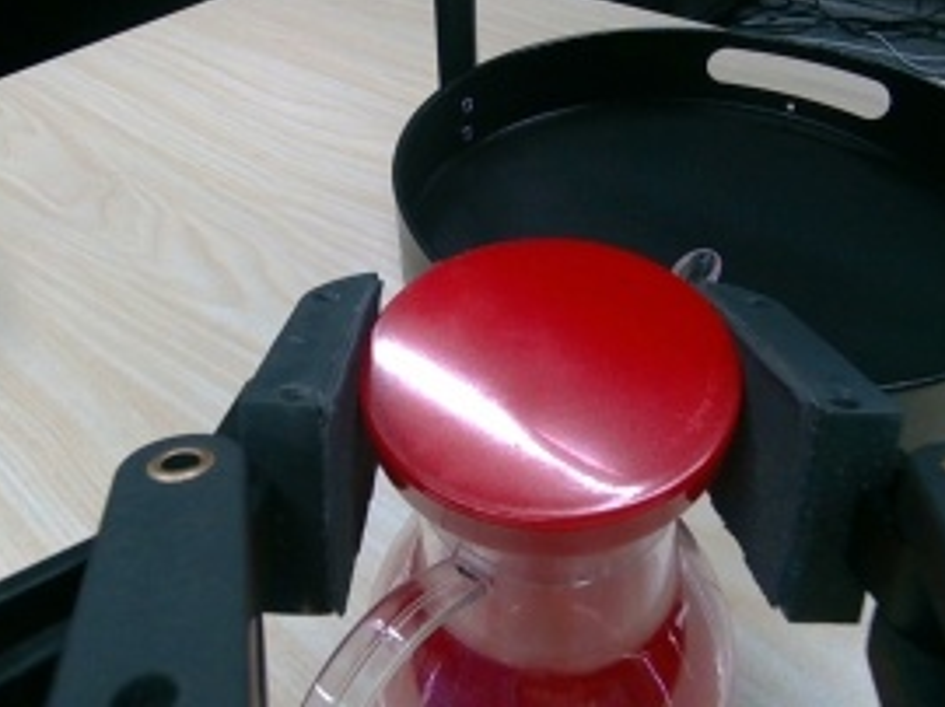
Q1. Please check if the red lid located at (554, 383)'s width goes beyond 0.017 meters. Write 1 for yes and 0 for no.
A1. 1

Q2. Could you estimate how far the red lid located at (554, 383) is from the camera? [meters]
A2. Roughly 0.081 meters.

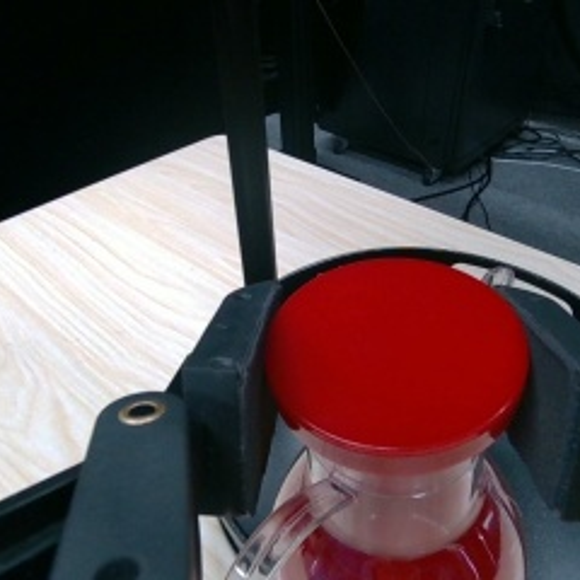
Q3. Could you estimate how far the red lid located at (399, 356) is from the camera? [meters]
A3. Roughly 0.080 meters.

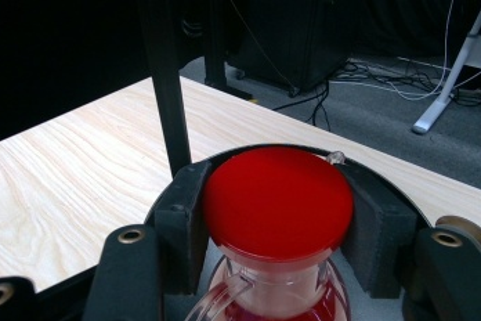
Q4. Could you estimate how far the red lid located at (278, 198) is from the camera? [meters]
A4. Roughly 0.082 meters.

